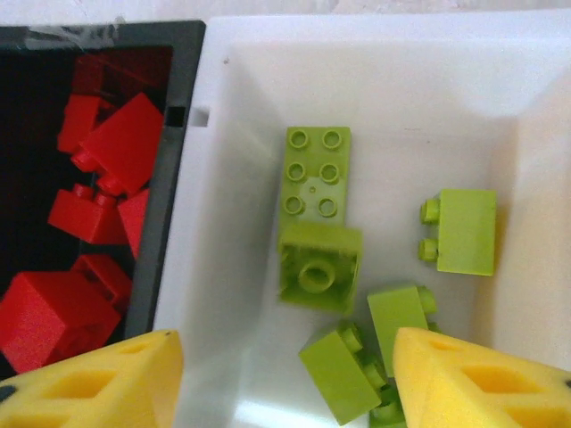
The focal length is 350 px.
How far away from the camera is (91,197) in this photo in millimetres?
185

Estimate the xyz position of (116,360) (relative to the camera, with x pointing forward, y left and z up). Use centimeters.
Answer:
(7.3, 3.5, -3.1)

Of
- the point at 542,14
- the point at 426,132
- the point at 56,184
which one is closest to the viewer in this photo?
the point at 542,14

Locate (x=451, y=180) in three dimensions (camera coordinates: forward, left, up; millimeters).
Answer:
(163, -80, 16)

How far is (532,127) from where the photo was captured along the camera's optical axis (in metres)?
0.12

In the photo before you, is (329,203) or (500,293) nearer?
(500,293)

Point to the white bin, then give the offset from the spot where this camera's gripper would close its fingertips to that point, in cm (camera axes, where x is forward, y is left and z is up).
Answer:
(215, 224), offset (2.6, 2.4, 3.2)

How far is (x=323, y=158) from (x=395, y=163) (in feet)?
0.12

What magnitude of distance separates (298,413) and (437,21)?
0.567ft

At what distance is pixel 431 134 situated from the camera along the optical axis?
0.16 metres

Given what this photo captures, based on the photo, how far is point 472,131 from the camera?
5.87 inches

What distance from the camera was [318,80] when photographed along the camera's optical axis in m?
0.13

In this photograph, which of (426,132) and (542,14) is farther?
(426,132)

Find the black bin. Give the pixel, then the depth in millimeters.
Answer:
(165, 224), 114 millimeters

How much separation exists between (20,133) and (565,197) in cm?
22.1

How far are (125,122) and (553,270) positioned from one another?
0.17 m

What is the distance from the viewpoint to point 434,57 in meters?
0.10

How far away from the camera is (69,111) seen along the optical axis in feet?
0.61

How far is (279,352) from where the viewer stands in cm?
17.7
